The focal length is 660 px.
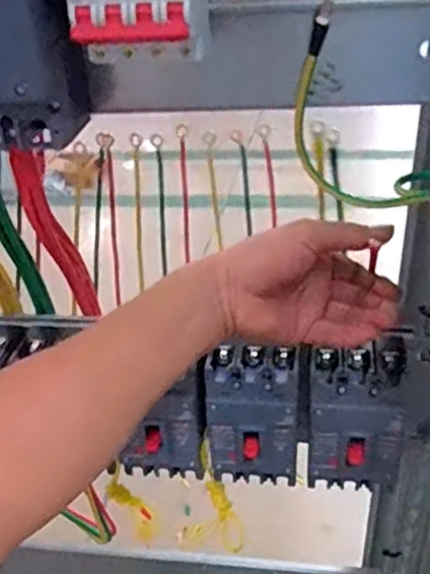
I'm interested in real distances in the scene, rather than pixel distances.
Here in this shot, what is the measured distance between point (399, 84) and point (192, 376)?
10.26 inches

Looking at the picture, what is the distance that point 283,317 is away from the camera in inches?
19.34

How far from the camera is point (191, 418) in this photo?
21.19 inches

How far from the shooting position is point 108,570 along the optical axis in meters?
1.329

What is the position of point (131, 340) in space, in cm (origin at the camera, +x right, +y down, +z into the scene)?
(-5.3, 3.5, 41.7)

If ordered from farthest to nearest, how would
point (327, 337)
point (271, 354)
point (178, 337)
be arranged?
point (271, 354)
point (327, 337)
point (178, 337)

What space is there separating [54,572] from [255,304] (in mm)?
1080

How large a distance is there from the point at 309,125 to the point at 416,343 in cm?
21.0

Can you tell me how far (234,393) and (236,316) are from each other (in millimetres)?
85

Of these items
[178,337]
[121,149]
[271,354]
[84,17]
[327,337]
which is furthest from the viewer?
[121,149]

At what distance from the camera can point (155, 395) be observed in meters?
0.415

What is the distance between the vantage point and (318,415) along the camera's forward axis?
1.700 feet

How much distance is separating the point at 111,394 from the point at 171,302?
0.269 feet

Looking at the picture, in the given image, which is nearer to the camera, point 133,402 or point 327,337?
point 133,402

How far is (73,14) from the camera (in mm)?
385

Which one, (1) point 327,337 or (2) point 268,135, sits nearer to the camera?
(1) point 327,337

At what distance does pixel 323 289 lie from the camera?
1.682ft

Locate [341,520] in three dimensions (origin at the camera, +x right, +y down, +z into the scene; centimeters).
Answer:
(29.9, 55.1, 150.8)

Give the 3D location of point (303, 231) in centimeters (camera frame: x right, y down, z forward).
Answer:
(6.2, -3.8, 46.9)

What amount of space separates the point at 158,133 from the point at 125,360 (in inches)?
10.88

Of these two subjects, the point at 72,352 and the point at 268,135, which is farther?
the point at 268,135

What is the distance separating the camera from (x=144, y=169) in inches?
24.54

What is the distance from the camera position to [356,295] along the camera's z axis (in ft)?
1.693
